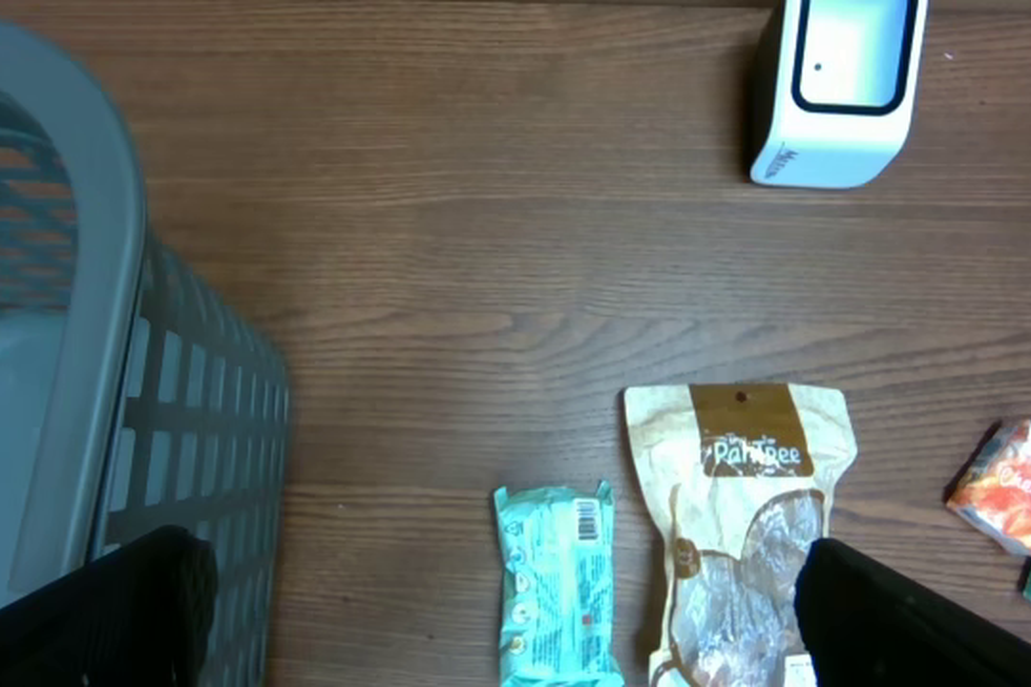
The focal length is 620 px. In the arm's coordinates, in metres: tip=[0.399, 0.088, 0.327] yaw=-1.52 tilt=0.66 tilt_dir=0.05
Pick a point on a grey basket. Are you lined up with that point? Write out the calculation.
Grey basket: pixel (41, 344)
Where the gripper would land, going straight down: (500, 494)
Error right in the image ~ -0.297 m
Error up in the image ~ 0.092 m
Image right, in the arm's axes = (cos(yaw), sin(yaw)) = (cos(-1.52), sin(-1.52)) = (0.051, -0.999)
Image up, in the arm's axes = (-sin(yaw), cos(yaw)) = (0.999, 0.051)
Move = error right * image right + error up * image up = -0.297 * (0.051, -0.999) + 0.092 * (0.999, 0.051) = (0.077, 0.301) m
Goal = tip + move = (0.399, 0.088) + (0.077, 0.301) = (0.476, 0.389) m
Distance to move = sqrt(0.077**2 + 0.301**2) = 0.311 m
Lined up (within 0.02 m)? 0.311 >= 0.02, so no
